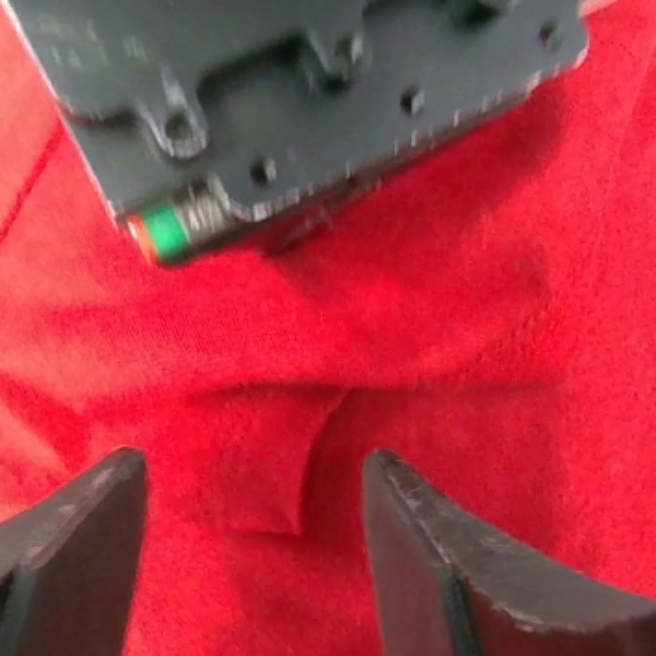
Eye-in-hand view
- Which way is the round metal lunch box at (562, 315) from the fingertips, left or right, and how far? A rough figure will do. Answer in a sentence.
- I can't tell, because I don't see any round metal lunch box.
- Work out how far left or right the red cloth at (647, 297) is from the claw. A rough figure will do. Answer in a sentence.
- The lateral offset of the red cloth at (647, 297) from the gripper fingertips is 9 centimetres right.
